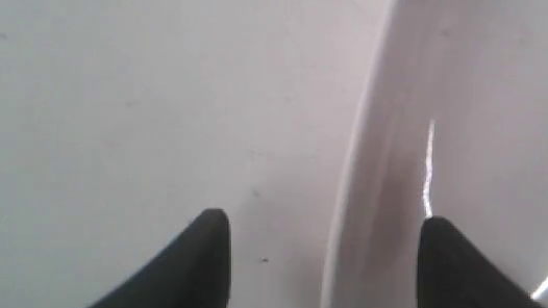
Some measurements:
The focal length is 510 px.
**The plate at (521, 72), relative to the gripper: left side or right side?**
right

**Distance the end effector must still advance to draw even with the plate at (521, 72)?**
4.0 cm

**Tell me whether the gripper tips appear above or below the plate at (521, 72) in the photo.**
below

